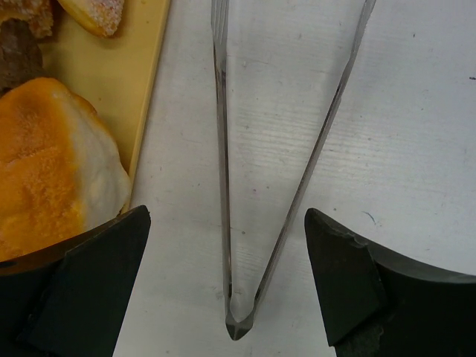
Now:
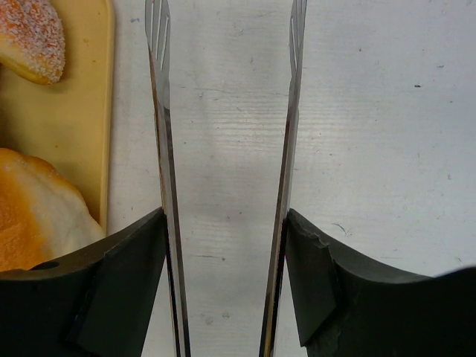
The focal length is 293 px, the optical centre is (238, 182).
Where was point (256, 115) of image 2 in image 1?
[298, 91]
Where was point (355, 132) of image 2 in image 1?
[398, 118]
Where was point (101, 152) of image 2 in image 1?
[140, 109]
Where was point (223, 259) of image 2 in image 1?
[243, 232]
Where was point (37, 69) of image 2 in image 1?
[96, 18]
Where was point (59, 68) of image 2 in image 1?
[115, 22]
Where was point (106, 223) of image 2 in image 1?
[134, 178]
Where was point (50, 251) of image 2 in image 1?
[80, 181]
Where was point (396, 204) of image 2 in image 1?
[434, 200]
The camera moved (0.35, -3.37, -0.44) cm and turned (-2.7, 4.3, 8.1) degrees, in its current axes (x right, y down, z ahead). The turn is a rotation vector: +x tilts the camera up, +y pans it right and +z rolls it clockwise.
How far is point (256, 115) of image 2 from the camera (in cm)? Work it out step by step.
Match in image 1: (298, 91)
Lens distortion: small
Corrected for the turn = (298, 91) rotated by (2.7, -4.3, -8.1) degrees = (262, 71)
Disparity in y = 71 − 115 = -44 px
Pixels from centre = 71 − 182 = -111 px
Depth = (focal length × move down − pixels from centre × move ahead) ÷ disparity = (293 × (-3.37) − (-111) × (-0.44)) ÷ (-44) = (-987.41 − 48.84) ÷ (-44) = -1036.25 ÷ (-44) = 23.6 cm
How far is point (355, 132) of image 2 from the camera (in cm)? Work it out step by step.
Match in image 1: (398, 118)
Lens distortion: small
Corrected for the turn = (398, 118) rotated by (2.7, -4.3, -8.1) degrees = (361, 86)
Disparity in y = 86 − 132 = -46 px
Pixels from centre = 86 − 182 = -96 px
Depth = (focal length × move down − pixels from centre × move ahead) ÷ disparity = (293 × (-3.37) − (-96) × (-0.44)) ÷ (-46) = (-987.41 − 42.24) ÷ (-46) = -1029.65 ÷ (-46) = 22.4 cm
